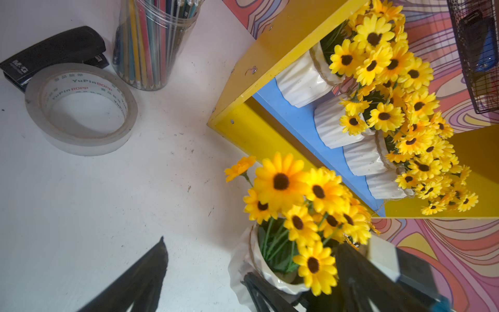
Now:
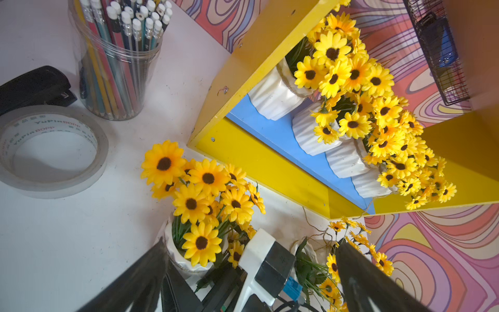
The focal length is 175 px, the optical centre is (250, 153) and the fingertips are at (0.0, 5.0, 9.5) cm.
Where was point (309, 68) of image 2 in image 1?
[347, 53]
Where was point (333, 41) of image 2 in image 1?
[377, 26]
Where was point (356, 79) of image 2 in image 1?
[393, 70]
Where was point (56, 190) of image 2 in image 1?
[88, 147]
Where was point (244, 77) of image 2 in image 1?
[277, 57]
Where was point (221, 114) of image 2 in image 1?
[247, 94]
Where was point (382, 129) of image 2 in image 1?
[411, 126]
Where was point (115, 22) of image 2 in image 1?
out of view
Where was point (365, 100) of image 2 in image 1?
[397, 94]
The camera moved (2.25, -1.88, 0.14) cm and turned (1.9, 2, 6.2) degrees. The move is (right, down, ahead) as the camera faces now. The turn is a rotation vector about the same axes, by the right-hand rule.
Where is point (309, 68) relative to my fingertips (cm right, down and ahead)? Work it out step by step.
Match in image 1: (347, 53)
Lens distortion: small
Corrected for the turn = (347, 53) rotated by (-1.9, -2, -6.2) degrees = (327, 53)
Shift in x = 327 - 309 = 18 px
Pixels from centre = 327 - 250 = 77 px
Depth = (focal length · move right - pixels from centre · move ahead) / shift = (175 · 2.25 - 77 · 0.14) / 18 = (393.75 - 10.78) / 18 = 382.97 / 18 = 21.3 cm
Right of the camera ≈ 7.2 cm
Down from the camera ≈ -9.7 cm
Offset = (right, down, depth) - fingertips = (7.2, -9.7, 21.3) - (0.0, 5.0, 9.5) = (7.2, -14.7, 11.8) cm
Between the fingers? no
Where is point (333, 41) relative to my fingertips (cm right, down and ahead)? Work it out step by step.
Match in image 1: (377, 26)
Lens distortion: small
Corrected for the turn = (377, 26) rotated by (-1.9, -2, -6.2) degrees = (352, 25)
Shift in x = 352 - 333 = 19 px
Pixels from centre = 352 - 250 = 102 px
Depth = (focal length · move right - pixels from centre · move ahead) / shift = (175 · 2.25 - 102 · 0.14) / 19 = (393.75 - 14.28) / 19 = 379.47 / 19 = 20.0 cm
Right of the camera ≈ 9.6 cm
Down from the camera ≈ -12.0 cm
Offset = (right, down, depth) - fingertips = (9.6, -12.0, 20.0) - (0.0, 5.0, 9.5) = (9.6, -17.0, 10.5) cm
Between the fingers? no
